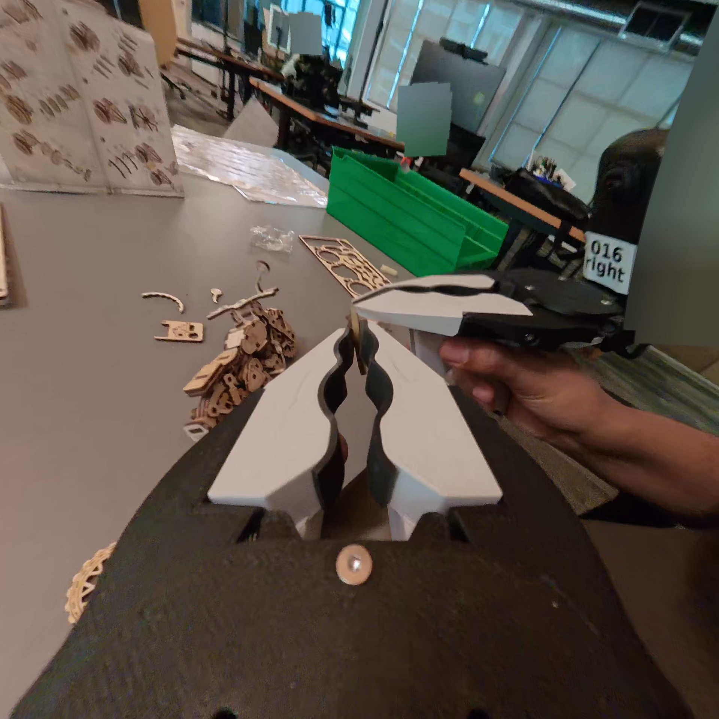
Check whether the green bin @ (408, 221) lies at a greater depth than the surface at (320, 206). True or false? False.
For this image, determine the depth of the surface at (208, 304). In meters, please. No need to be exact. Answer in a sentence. The distance from the camera to the surface at (208, 304) is 0.28 m.
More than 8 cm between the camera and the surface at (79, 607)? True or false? True.
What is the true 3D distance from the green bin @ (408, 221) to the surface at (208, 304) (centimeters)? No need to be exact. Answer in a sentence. The surface at (208, 304) lies at a distance from the green bin @ (408, 221) of about 33 cm.
